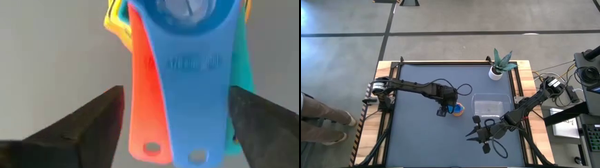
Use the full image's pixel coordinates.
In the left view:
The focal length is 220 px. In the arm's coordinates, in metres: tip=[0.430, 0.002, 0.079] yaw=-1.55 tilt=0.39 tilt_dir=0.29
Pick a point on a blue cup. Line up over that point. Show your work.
Blue cup: pixel (189, 33)
Spot straight below the gripper: (177, 94)
Offset right in the image ≈ 0.006 m
Offset up in the image ≈ 0.030 m
Image right, in the arm's axes = (cos(yaw), sin(yaw)) = (cos(-1.55), sin(-1.55)) = (0.021, -1.000)
Image up, in the arm's axes = (-sin(yaw), cos(yaw)) = (1.000, 0.021)
Move = offset right × image right + offset up × image up = 0.006 × (0.021, -1.000) + 0.030 × (1.000, 0.021) = (0.030, -0.005) m
New position = tip + move = (0.430, 0.002) + (0.030, -0.005) = (0.460, -0.003) m
Distance to move = √(0.030² + (-0.005)²) = 0.030 m
Lined up already (within 0.02 m)? 0.030 ≥ 0.02, so no
